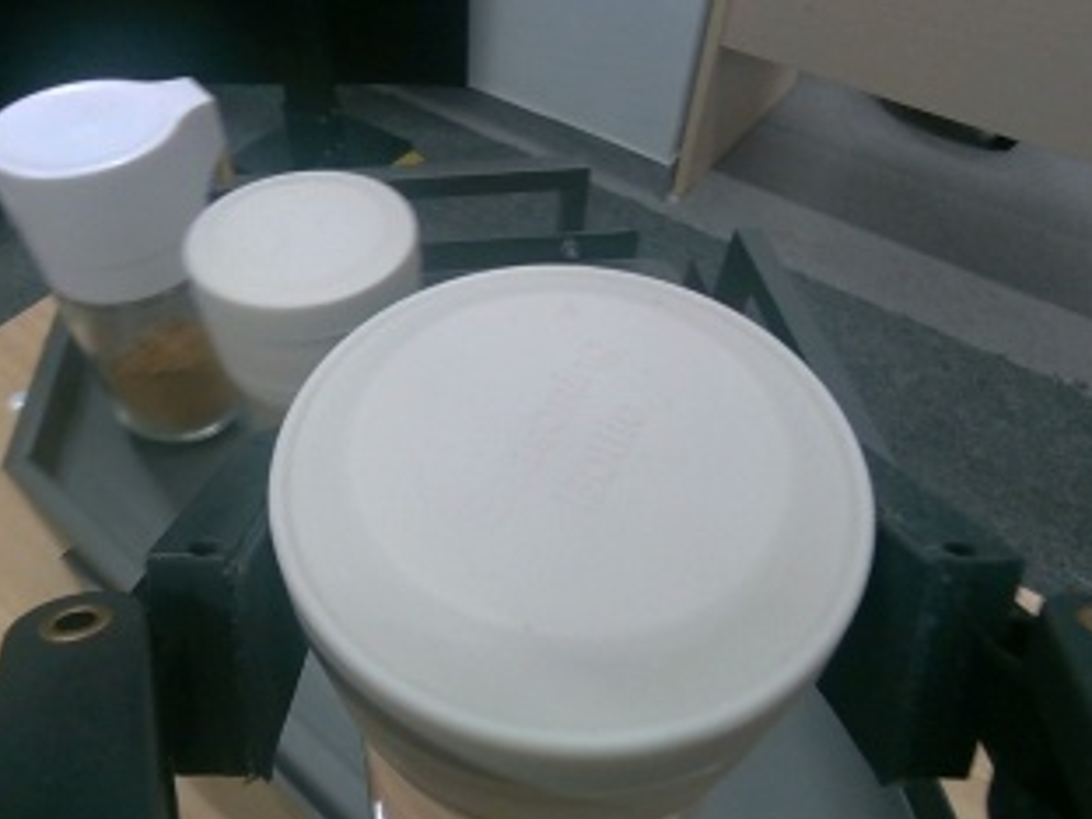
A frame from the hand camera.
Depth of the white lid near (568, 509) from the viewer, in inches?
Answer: I'd estimate 2.9 in.
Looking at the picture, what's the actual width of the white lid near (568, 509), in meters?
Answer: It's about 0.057 m across.
